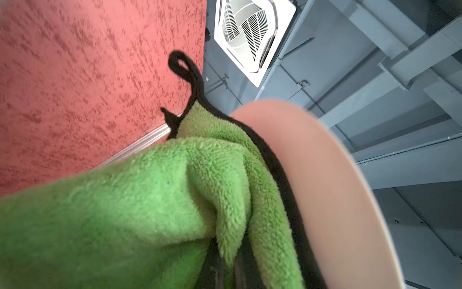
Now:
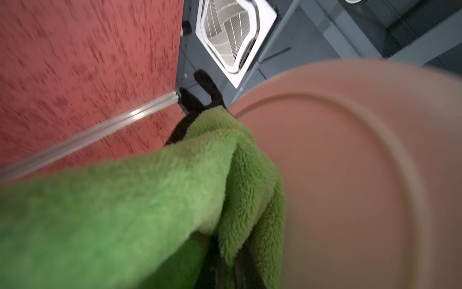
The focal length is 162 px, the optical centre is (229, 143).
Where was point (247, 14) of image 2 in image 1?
[264, 12]
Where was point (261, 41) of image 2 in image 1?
[281, 37]
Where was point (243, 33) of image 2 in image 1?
[262, 32]
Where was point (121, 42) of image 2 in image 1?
[155, 70]
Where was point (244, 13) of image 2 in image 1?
[261, 11]
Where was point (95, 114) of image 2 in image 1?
[136, 131]
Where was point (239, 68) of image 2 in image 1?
[259, 67]
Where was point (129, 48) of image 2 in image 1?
[161, 73]
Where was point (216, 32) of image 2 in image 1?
[234, 35]
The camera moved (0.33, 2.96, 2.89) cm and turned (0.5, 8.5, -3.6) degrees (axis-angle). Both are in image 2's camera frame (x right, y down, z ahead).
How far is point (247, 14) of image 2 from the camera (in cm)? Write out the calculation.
Same point in image 1: (264, 12)
Lens distortion: small, but non-square pixels can throw off triangulation
Depth ~ 155.3 cm
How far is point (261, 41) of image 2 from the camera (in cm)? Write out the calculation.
Same point in image 1: (281, 37)
Lens distortion: small, but non-square pixels can throw off triangulation
Depth ~ 160.1 cm
